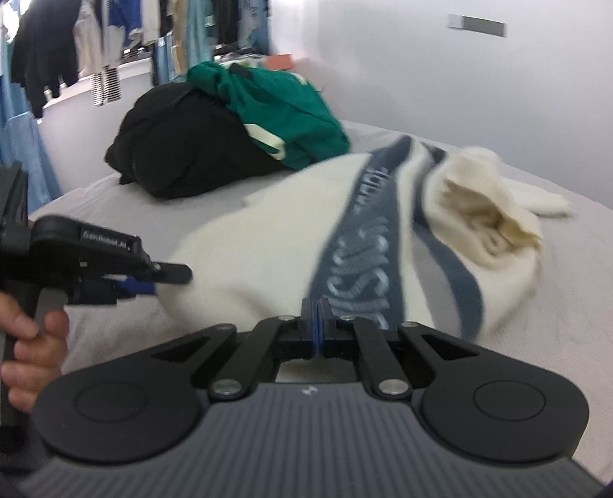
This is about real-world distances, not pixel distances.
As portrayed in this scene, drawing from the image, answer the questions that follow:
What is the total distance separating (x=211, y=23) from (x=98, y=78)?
2.618 ft

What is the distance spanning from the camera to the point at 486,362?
2.30 inches

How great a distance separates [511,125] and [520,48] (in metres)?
0.493

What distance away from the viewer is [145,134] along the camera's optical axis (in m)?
0.476

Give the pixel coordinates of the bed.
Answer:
(574, 267)

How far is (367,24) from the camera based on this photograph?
147.6 cm

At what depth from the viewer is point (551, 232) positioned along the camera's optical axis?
1.352ft

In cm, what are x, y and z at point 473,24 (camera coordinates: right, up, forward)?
(93.3, 121.5, 110.9)

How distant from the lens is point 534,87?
1.085 meters

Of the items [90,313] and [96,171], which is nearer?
[90,313]

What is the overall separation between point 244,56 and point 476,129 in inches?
62.25

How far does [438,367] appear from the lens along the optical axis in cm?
6.0

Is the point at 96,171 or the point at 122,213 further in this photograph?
the point at 96,171

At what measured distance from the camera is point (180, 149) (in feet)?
1.634

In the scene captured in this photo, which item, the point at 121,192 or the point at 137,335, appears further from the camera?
the point at 121,192

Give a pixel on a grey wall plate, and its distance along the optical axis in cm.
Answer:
(477, 23), 109.0 cm

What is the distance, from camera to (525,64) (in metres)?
1.047

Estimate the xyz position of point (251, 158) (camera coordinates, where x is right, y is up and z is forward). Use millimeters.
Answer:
(-129, 163, 587)

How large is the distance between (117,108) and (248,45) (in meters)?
1.048
